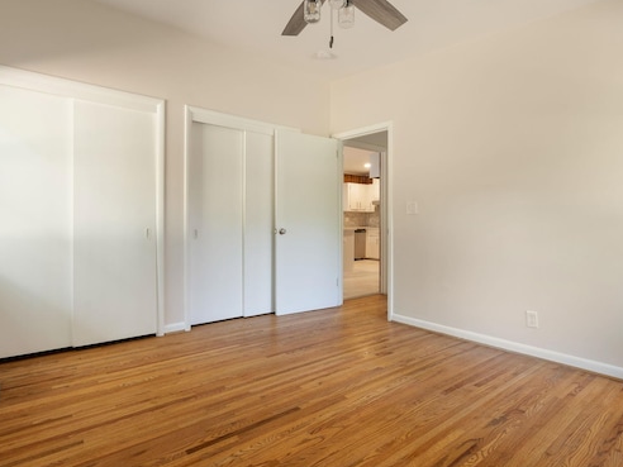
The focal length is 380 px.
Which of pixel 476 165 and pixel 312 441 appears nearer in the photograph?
pixel 312 441

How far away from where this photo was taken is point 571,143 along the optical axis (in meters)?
2.74

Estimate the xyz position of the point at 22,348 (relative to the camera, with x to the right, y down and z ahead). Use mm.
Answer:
(-2125, 843, 2901)

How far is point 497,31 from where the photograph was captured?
123 inches

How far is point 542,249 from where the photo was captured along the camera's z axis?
292 cm

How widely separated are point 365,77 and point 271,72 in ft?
3.45

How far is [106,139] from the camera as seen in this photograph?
125 inches

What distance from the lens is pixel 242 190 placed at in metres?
4.06

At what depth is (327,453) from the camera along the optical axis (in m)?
1.76

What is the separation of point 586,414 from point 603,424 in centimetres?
11

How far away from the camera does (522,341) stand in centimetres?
306

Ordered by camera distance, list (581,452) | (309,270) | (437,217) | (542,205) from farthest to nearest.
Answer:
(309,270) > (437,217) > (542,205) > (581,452)

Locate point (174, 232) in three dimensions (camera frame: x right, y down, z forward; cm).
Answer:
(-126, -2, 353)

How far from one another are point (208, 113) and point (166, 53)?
609 mm

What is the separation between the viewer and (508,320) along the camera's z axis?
3.14 m

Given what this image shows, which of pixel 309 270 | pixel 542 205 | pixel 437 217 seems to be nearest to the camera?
pixel 542 205

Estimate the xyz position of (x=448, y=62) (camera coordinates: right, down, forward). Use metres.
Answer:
(1.29, -1.61, 3.48)

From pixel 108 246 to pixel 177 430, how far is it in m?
1.84

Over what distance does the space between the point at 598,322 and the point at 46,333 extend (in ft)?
13.4

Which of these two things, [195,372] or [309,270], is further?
[309,270]

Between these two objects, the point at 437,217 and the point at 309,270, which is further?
the point at 309,270

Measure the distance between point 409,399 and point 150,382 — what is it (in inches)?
64.9

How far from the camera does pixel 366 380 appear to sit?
2540 millimetres
